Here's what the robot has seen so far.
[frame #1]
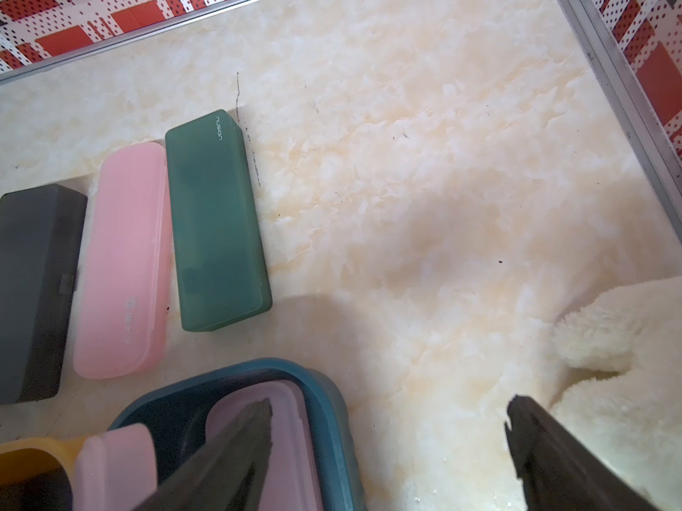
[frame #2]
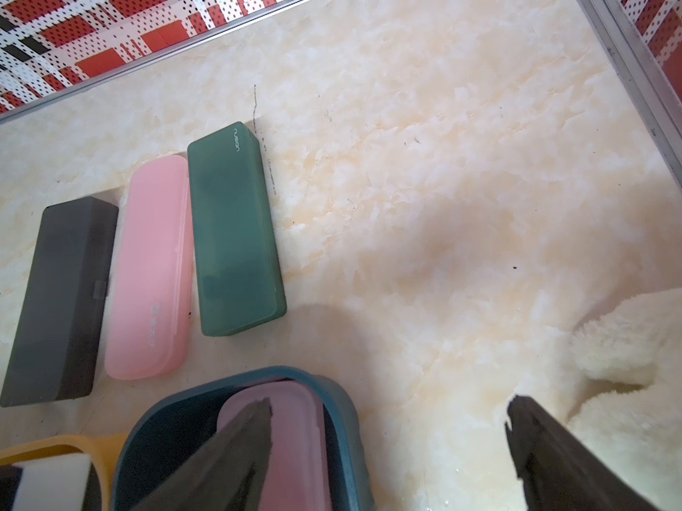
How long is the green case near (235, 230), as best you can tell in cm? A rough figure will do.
21 cm end to end.
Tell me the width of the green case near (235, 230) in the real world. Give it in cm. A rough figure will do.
My estimate is 8 cm.
